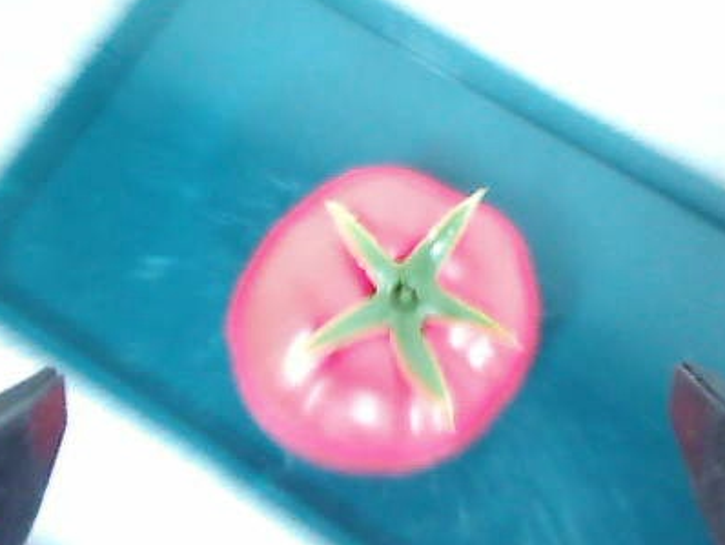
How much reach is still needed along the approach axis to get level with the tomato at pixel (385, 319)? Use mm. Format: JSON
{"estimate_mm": 64}

